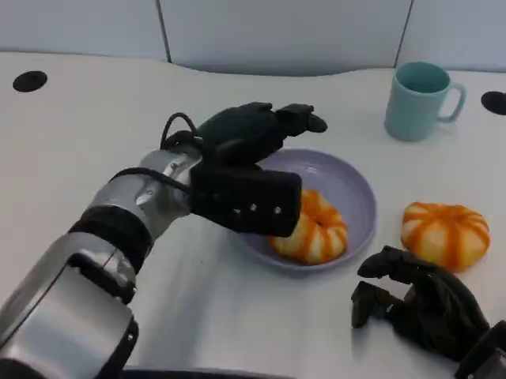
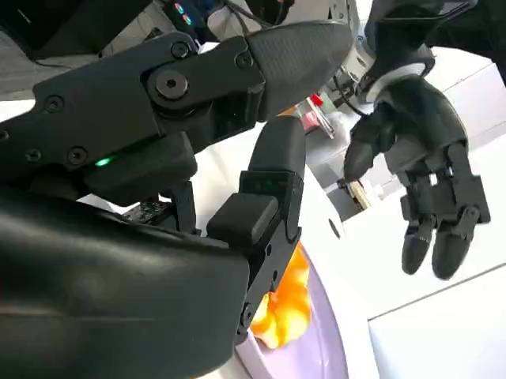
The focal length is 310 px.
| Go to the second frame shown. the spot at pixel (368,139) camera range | 261 mm |
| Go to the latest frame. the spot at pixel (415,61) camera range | 264 mm |
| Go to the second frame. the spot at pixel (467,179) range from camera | 245 mm |
